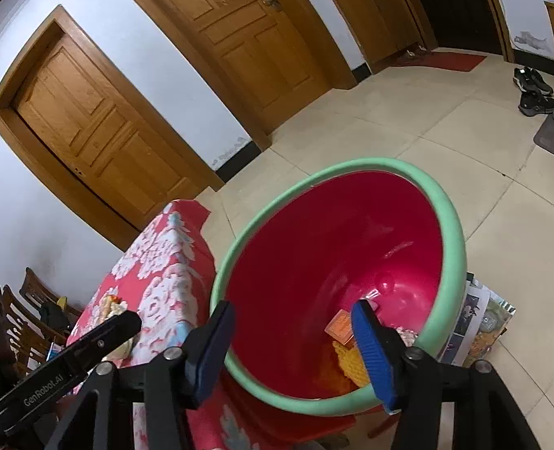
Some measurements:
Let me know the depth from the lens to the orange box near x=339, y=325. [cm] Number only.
33.9
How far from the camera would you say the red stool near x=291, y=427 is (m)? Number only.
0.185
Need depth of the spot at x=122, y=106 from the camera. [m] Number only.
1.420
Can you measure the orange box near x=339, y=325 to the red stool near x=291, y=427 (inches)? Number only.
7.1
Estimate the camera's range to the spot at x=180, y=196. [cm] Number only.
197.3
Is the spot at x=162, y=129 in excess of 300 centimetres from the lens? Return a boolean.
False
